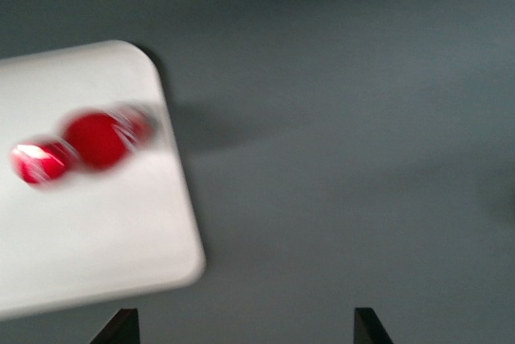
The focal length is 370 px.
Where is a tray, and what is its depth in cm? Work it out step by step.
Pixel: (72, 238)
Edge pixels: (37, 54), (83, 303)
Size in the image = sqrt((83 - 37)**2 + (303 - 54)**2) = 253 px
Real size ~ 27.7 cm
Distance from the camera = focal length * real size / size in the image = 370 * 27.7 / 253 = 40.5 cm
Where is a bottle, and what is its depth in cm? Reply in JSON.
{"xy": [89, 142], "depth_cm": 25.4}
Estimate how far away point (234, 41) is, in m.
0.360
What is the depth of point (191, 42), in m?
0.357
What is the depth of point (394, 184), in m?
0.416
